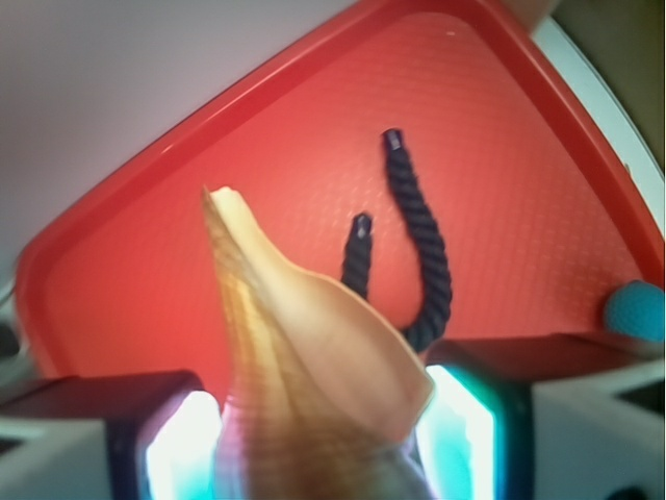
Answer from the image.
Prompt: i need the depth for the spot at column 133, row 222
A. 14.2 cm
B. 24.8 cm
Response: B

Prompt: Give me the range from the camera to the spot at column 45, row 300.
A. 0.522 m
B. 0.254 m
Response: B

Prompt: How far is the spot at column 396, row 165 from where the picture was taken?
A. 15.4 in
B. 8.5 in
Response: B

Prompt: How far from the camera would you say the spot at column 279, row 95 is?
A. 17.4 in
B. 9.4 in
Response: B

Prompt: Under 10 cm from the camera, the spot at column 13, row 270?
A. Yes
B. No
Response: B

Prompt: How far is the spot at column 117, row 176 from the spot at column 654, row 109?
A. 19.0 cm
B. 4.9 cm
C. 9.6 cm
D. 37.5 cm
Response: D

